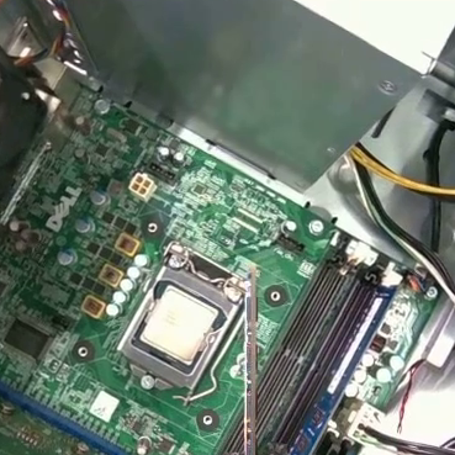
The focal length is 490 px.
Operator: how long is the square metal CPU socket at (186, 315) actually, not in the image
A rough figure will do.
Robot: Roughly 7 cm.
